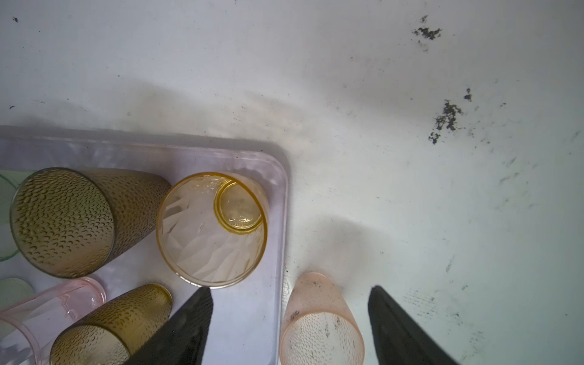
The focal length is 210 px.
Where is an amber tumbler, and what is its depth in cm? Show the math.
Position in the image: (82, 214)
Edges: (88, 273), (90, 169)
Size in pixels = sqrt((90 - 88)^2 + (273 - 169)^2) = 104 px
Actual size: about 7.3 cm
Distance = focal length * actual size / size in pixels = 210 * 7.3 / 104 = 14.7 cm
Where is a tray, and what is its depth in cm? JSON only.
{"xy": [244, 331], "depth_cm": 25.6}
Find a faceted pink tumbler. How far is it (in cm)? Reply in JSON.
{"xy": [67, 302], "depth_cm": 25.6}
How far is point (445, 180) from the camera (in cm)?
23.8
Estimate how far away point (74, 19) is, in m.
0.227
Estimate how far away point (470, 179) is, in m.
0.237
